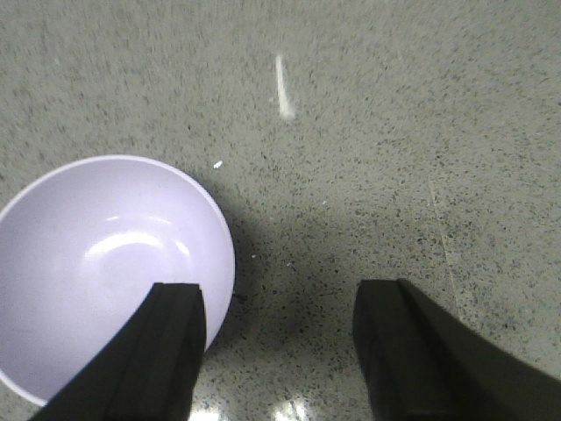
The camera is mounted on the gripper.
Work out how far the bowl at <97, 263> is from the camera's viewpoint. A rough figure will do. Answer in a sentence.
The depth is 28 centimeters.

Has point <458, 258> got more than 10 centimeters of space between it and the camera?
yes

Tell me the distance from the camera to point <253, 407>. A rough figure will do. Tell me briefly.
27 centimeters.

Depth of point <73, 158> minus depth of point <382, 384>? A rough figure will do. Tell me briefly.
About 23 centimeters.

